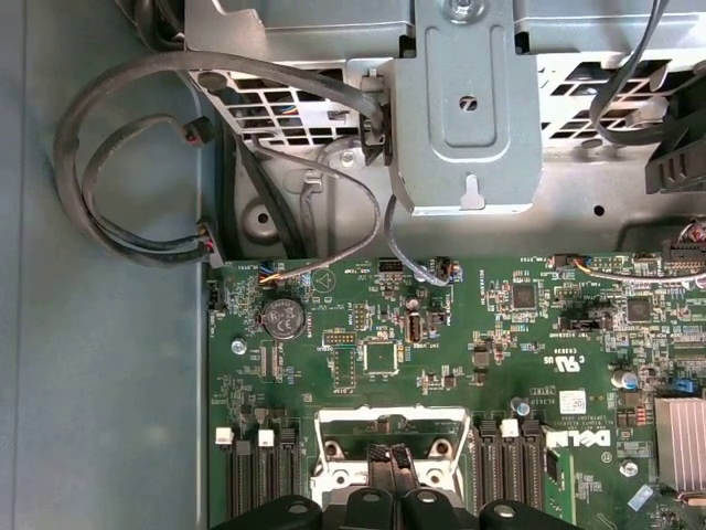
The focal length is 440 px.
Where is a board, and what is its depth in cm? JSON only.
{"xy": [537, 331], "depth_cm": 22.0}
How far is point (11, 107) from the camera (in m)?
0.11
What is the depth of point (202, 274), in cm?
22.0
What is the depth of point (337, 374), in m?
0.22
